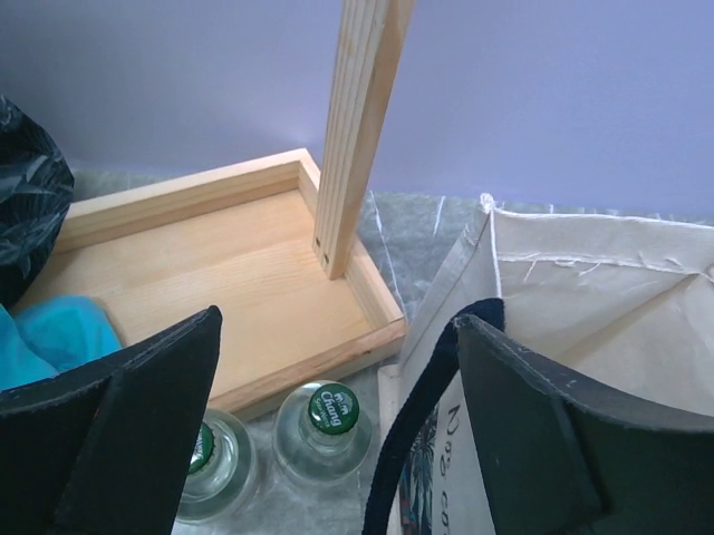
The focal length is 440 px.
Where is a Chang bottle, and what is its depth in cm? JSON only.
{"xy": [320, 431], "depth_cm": 22.3}
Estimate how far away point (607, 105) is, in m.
0.441
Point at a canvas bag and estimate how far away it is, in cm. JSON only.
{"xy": [608, 294], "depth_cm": 24.5}
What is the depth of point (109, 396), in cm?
8.3
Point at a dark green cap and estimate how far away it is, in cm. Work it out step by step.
Pixel: (333, 407)
Edges: (333, 383), (333, 434)
Apparent size = 434 − 383 = 51 px
Real size ≈ 2.5 cm
Distance from the camera = focal length × real size ÷ apparent size = 440 × 2.5 ÷ 51 = 21.6 cm
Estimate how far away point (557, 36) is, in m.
0.375
